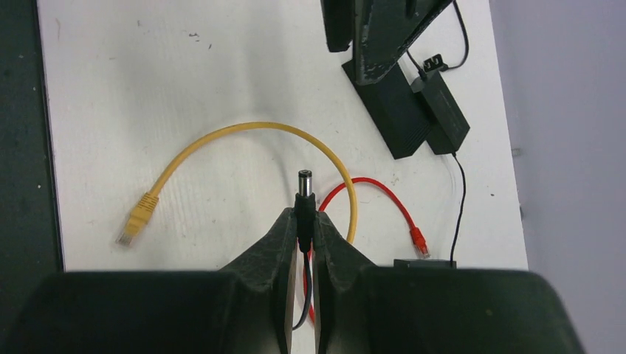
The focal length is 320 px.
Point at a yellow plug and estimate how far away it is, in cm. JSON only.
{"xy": [142, 212], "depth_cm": 23.8}
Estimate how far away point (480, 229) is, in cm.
52.5
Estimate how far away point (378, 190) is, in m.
0.399
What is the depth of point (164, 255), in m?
0.255
